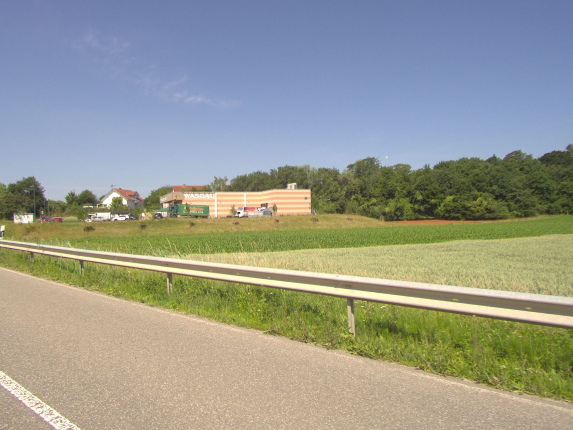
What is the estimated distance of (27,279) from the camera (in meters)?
10.1

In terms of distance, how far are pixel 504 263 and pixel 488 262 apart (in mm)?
656

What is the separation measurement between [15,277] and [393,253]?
20217 mm

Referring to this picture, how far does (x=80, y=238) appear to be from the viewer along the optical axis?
68.9 meters

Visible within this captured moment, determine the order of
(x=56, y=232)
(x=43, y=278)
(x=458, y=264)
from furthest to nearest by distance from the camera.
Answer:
(x=56, y=232) > (x=458, y=264) > (x=43, y=278)

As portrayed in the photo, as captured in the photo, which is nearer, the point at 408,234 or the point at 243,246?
the point at 243,246

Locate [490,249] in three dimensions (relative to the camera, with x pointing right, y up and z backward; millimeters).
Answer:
(12289, -2061, -25434)

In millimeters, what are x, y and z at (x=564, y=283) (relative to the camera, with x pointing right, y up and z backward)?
(7999, -1924, -12357)

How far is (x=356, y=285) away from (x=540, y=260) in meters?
11.6

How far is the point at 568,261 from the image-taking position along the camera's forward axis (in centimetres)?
1948

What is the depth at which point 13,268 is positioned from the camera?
12.2 metres

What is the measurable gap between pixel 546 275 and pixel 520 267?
3443 millimetres

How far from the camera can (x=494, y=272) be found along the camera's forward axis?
15.8 metres

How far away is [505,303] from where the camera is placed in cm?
1125

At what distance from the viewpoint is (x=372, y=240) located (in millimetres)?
47256

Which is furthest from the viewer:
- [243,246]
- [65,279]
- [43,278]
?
[243,246]

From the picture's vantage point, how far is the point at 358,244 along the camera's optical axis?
1584 inches

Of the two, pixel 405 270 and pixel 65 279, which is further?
pixel 405 270

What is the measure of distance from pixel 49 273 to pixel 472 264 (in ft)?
55.5

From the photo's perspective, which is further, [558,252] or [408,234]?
[408,234]

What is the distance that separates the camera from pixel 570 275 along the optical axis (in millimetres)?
13812

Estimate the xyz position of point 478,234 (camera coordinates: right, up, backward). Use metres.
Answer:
(25.05, -2.50, -55.11)

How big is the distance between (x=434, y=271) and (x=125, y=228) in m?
71.1
